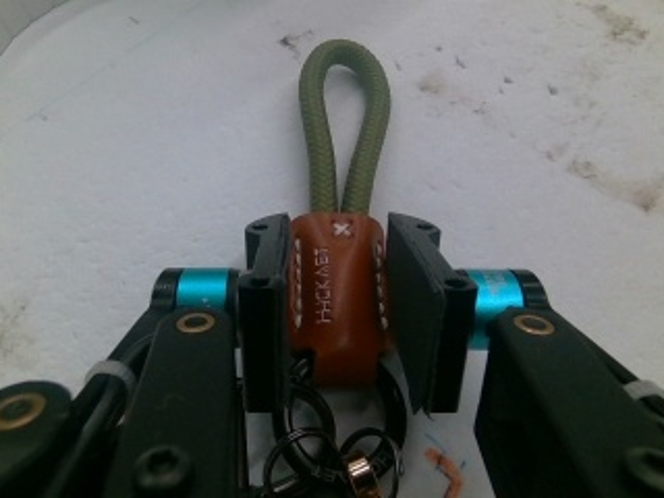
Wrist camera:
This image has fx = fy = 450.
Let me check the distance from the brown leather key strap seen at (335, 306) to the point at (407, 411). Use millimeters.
28 mm
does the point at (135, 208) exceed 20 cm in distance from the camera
no
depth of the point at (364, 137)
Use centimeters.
12.2 cm
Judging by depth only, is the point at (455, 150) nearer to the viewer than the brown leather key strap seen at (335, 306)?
no
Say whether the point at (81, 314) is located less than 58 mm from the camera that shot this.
no
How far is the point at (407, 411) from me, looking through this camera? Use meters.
0.096 m
